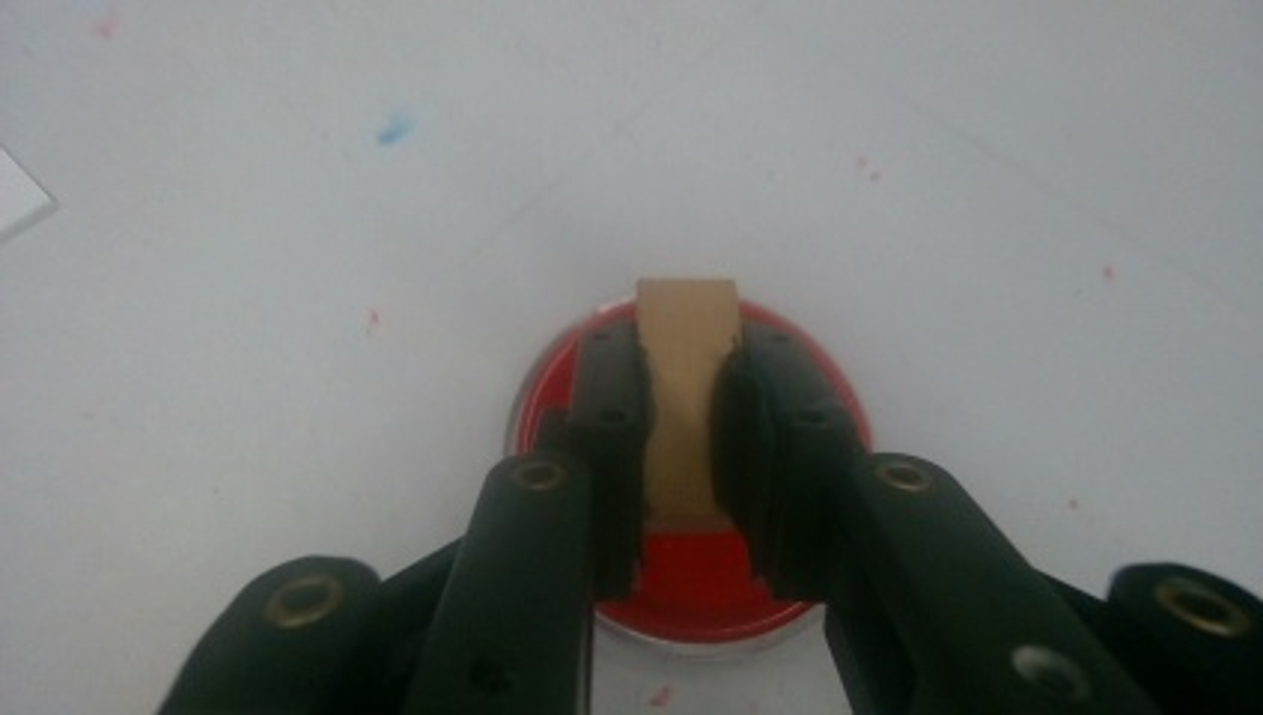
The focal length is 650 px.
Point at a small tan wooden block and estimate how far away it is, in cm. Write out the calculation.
Position in the image: (686, 308)
Endpoints: (689, 281), (689, 528)
Apparent size = 528 - 281 = 247 px
True size ≈ 3.7 cm
Depth = focal length · true size / apparent size = 650 · 3.7 / 247 = 9.7 cm
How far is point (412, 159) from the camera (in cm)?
18.1
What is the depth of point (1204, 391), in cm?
17.1
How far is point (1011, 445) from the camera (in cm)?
16.1
